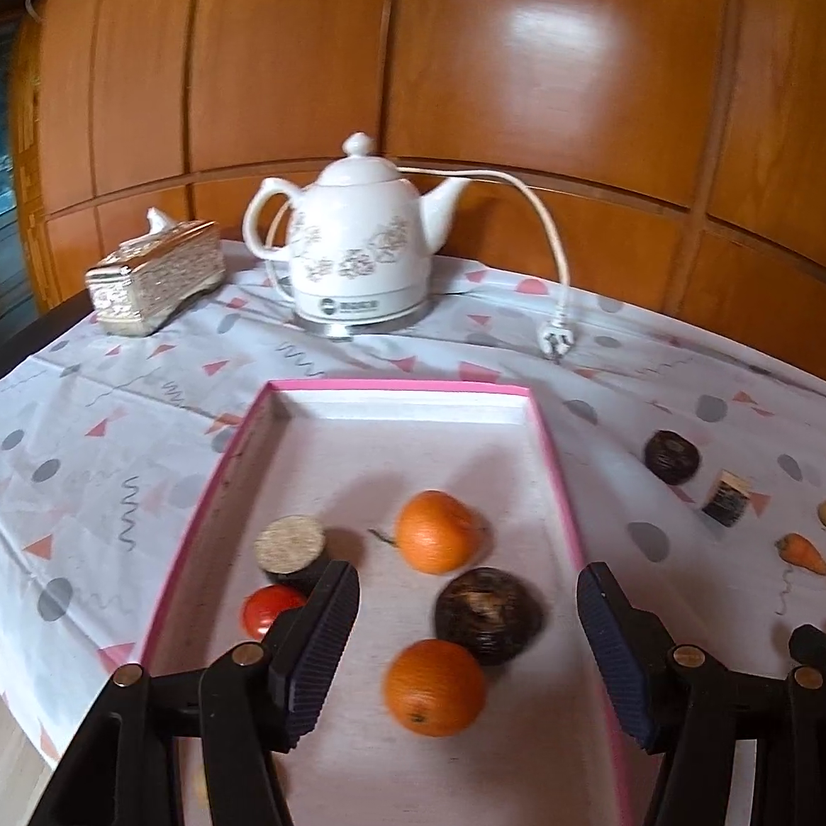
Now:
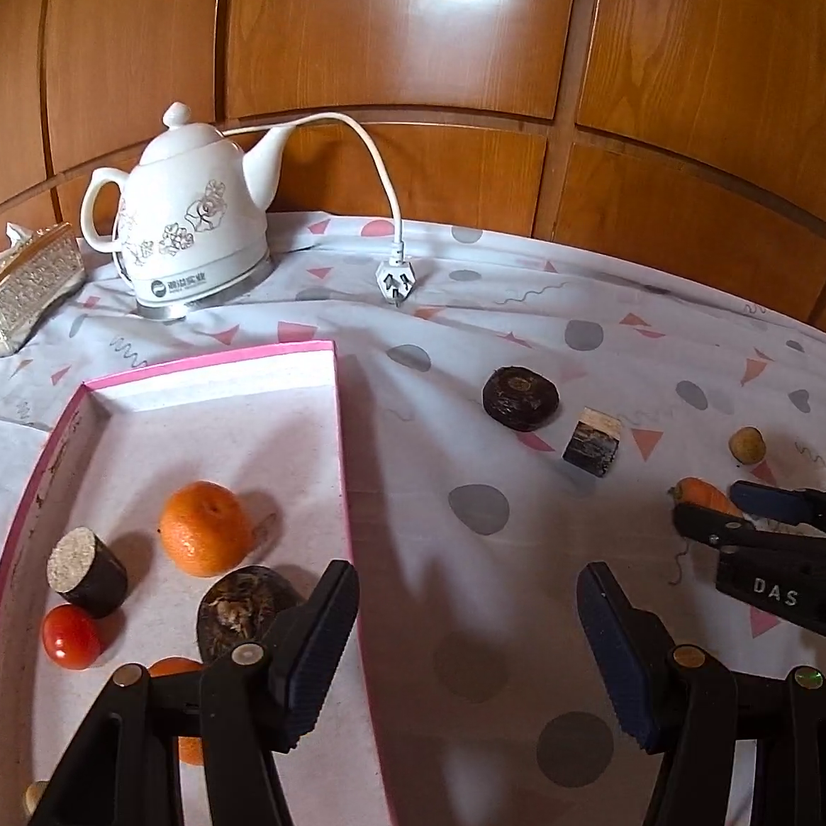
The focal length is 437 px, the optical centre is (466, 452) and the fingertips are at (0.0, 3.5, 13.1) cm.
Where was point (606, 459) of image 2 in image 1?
[737, 512]
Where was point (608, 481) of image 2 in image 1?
[733, 530]
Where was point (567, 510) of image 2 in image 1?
[708, 550]
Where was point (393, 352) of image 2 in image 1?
[567, 404]
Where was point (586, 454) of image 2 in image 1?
[723, 506]
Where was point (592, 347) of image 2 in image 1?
[715, 419]
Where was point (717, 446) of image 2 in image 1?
[808, 511]
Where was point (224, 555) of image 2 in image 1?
[462, 556]
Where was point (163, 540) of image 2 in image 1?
[396, 538]
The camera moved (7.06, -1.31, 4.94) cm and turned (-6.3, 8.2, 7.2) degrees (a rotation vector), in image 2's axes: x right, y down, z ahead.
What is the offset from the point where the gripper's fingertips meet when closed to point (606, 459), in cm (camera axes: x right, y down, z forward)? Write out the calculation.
Match in image 1: (737, 512)
Lens distortion: too large to triangulate
Depth by eye ≈ 22.0 cm
Right of the camera ≈ 7.3 cm
Down from the camera ≈ 0.3 cm
Offset = (right, down, depth) - fingertips = (7.3, 0.3, 22.0) - (0.0, 3.5, 13.1) = (7.3, -3.2, 8.9) cm
Between the fingers? no
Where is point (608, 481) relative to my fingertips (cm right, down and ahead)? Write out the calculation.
Match in image 1: (733, 530)
Lens distortion: too large to triangulate
Depth by eye ≈ 23.6 cm
Right of the camera ≈ 8.0 cm
Down from the camera ≈ 1.6 cm
Offset = (right, down, depth) - fingertips = (8.0, 1.6, 23.6) - (0.0, 3.5, 13.1) = (8.0, -1.9, 10.5) cm
Between the fingers? no
